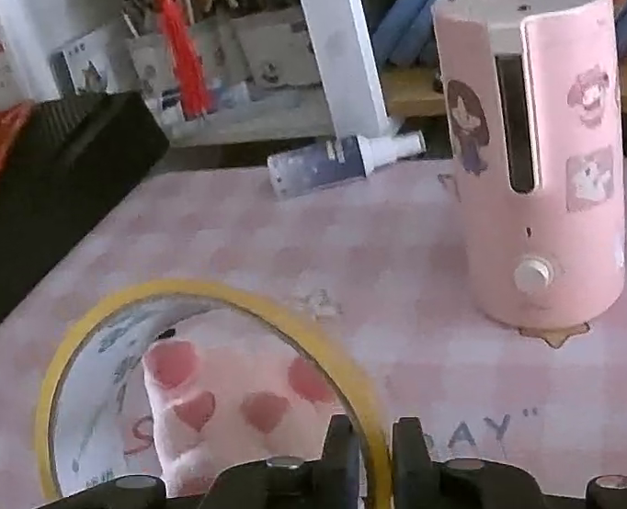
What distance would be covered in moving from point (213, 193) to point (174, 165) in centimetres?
11.6

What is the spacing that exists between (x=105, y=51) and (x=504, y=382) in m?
0.66

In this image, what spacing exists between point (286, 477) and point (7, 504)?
295 millimetres

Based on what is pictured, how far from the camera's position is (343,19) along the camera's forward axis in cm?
48.7

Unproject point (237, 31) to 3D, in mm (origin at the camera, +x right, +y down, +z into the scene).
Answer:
(-82, -236, 701)

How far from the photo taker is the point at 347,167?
508 millimetres

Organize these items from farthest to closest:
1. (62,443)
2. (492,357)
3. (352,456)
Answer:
(492,357) → (62,443) → (352,456)

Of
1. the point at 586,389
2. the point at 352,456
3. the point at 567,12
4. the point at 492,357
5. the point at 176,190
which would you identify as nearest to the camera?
the point at 352,456

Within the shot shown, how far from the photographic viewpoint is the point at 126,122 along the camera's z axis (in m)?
0.63

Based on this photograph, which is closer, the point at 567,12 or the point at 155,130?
the point at 567,12

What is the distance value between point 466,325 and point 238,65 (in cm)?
46.8

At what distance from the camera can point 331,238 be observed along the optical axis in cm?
45.9

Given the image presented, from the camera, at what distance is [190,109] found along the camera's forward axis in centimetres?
56.8

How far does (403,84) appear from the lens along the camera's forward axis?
0.55 meters

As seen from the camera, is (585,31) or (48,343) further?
(48,343)

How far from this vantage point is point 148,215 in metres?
0.56

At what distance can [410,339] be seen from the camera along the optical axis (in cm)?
35.8

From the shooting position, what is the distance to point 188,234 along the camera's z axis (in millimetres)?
516

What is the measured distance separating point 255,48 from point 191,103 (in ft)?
0.55

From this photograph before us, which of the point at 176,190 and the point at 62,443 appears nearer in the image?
the point at 62,443

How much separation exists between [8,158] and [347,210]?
13.54 inches

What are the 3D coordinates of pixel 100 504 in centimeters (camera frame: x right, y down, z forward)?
(-2.8, 3.3, 8.3)

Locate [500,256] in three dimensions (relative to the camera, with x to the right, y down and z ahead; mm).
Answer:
(90, 1, 323)
